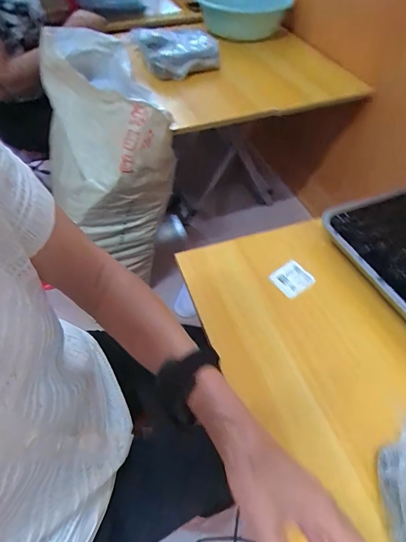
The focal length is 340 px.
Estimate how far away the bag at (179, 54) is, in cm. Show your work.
Endpoints: (130, 41), (217, 41)
Actual span ≈ 21.3 cm
Span in pixels = 217 - 130 = 87 px
Distance = focal length · actual span / span in pixels = 340 · 21.3 / 87 = 83.2 cm
